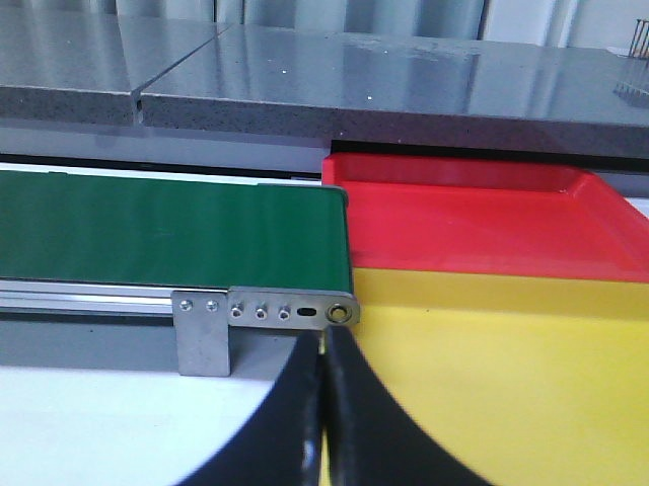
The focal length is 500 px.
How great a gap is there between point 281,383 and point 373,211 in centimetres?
46.8

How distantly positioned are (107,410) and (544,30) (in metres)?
1.151

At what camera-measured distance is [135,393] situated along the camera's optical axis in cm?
31.6

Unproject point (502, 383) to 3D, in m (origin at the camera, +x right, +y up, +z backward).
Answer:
(0.121, -0.102, -0.337)

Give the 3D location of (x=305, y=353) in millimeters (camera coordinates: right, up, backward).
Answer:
(-3, -24, -99)

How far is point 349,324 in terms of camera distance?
0.309 m

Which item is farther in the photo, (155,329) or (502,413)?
(155,329)

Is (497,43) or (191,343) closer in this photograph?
(191,343)

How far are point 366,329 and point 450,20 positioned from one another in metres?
0.971

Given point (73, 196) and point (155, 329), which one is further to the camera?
point (73, 196)

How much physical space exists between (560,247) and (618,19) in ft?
2.829

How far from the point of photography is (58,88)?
557 millimetres

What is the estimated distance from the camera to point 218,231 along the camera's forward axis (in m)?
0.360

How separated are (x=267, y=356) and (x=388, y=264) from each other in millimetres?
122

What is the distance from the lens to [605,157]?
60.7 cm

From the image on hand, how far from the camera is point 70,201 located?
38.6 cm

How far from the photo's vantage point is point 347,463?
0.066m

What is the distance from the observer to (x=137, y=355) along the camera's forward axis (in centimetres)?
34.4

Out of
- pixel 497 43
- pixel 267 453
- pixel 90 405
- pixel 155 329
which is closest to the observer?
pixel 267 453

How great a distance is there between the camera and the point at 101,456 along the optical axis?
27.7cm

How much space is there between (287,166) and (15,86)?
31.2cm

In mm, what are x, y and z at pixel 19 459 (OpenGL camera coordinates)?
(-164, -124, -273)

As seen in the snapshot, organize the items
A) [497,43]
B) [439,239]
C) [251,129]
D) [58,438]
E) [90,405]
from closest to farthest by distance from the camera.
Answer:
[58,438] → [90,405] → [439,239] → [251,129] → [497,43]
